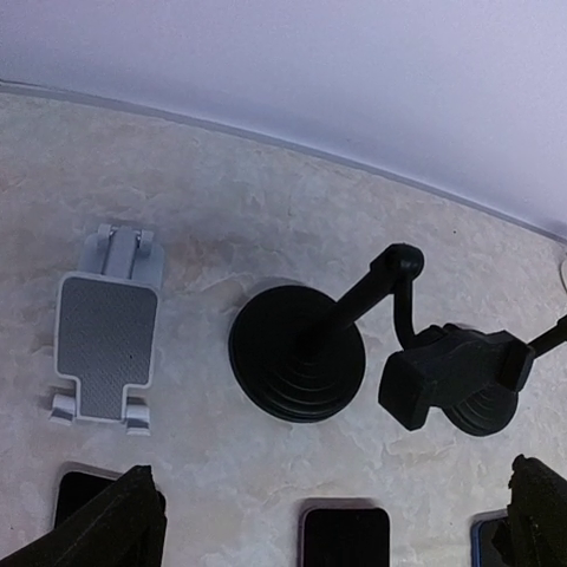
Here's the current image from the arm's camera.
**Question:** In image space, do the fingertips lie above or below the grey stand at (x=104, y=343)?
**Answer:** Below.

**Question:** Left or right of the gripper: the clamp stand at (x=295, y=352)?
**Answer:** Left.

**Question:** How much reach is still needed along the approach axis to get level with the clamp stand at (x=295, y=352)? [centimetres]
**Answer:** 19.6 cm.

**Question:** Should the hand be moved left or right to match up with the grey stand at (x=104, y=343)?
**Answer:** Left.

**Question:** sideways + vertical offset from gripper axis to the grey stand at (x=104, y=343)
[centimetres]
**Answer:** Left 13.7 cm, down 4.5 cm.

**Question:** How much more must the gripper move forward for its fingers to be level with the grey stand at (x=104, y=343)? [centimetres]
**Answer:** 12.6 cm.

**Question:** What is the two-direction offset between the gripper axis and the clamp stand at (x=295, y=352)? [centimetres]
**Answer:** Left 2.6 cm, down 9.6 cm.

